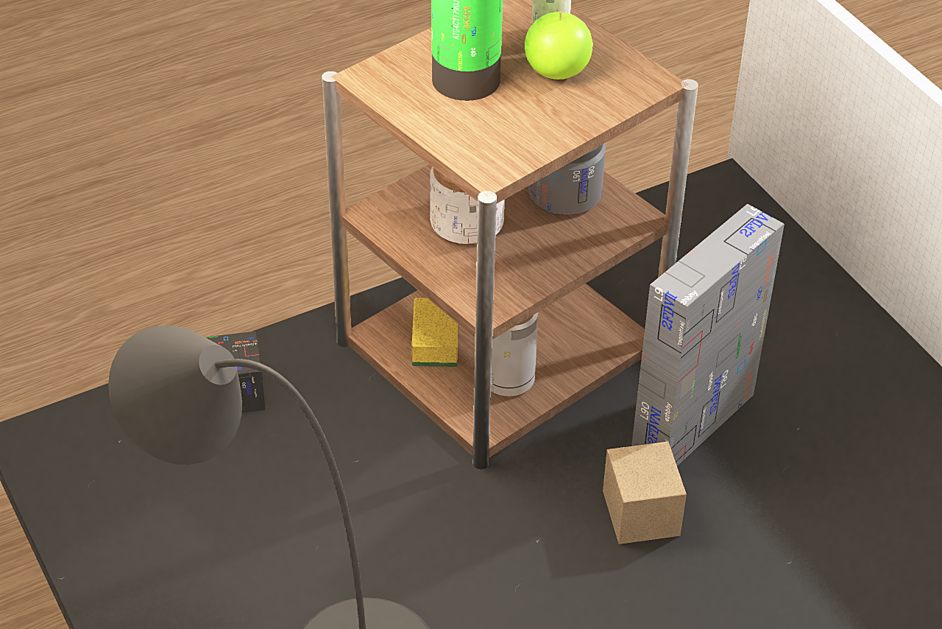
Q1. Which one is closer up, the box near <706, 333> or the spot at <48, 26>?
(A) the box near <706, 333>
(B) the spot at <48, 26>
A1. (A)

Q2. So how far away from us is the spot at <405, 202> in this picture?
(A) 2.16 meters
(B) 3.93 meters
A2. (A)

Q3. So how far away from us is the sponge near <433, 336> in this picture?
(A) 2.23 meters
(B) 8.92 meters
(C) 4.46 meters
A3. (A)

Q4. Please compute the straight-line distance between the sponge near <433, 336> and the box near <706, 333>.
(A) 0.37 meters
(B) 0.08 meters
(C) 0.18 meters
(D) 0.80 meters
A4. (A)

